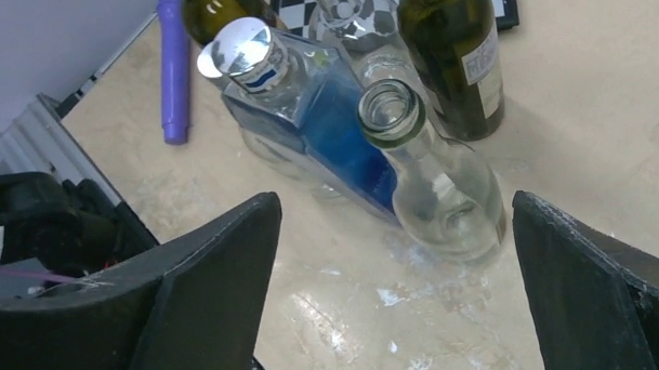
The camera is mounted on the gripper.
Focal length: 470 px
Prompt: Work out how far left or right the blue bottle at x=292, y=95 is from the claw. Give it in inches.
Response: left: 2.1

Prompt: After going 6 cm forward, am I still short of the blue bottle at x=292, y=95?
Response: yes

